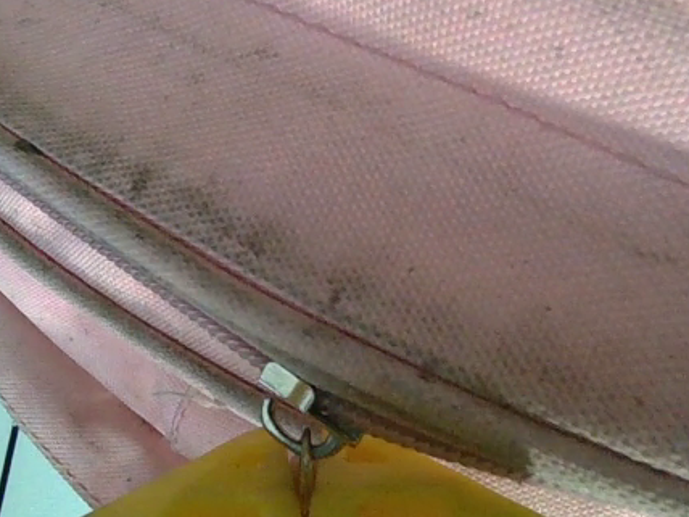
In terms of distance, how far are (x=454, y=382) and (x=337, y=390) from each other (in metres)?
0.016

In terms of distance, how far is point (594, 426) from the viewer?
0.280 ft

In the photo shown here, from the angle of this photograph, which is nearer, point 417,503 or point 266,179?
point 417,503

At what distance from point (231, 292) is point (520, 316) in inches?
1.60

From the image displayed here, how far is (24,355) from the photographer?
13.5 cm

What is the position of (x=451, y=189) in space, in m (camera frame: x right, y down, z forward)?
(0.015, -0.010, 0.093)

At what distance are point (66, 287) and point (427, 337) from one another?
66 millimetres

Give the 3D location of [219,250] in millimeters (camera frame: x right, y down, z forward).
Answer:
(-19, -1, 94)

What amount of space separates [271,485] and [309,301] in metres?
0.026

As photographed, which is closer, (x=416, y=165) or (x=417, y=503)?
(x=417, y=503)

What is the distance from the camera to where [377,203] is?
9.3 cm

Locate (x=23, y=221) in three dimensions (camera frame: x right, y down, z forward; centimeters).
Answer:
(-6.0, -0.7, 11.4)

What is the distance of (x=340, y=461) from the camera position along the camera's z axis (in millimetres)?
81

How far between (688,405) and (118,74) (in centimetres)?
9.7

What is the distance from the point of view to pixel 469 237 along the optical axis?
0.091 meters

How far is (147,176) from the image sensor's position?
9.7 cm

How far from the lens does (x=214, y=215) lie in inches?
3.73

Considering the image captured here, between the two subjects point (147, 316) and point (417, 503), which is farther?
point (147, 316)

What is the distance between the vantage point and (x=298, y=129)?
3.81 inches

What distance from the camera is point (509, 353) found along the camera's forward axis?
87mm
